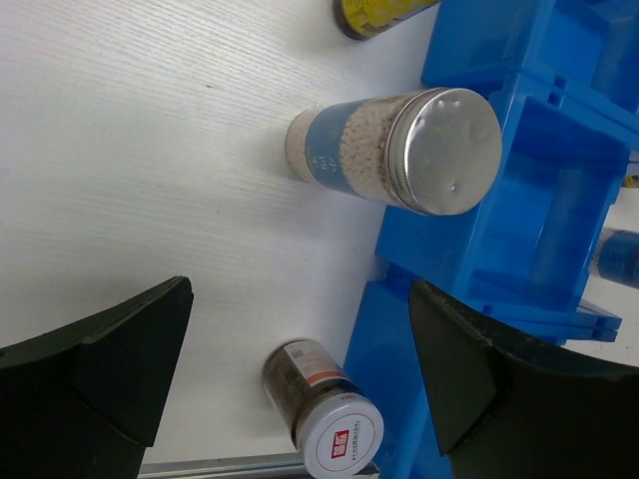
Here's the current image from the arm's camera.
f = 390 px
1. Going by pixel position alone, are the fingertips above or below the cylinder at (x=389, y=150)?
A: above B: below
B
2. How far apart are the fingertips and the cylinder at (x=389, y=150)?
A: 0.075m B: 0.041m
A
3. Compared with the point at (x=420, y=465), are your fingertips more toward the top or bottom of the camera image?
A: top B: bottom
A
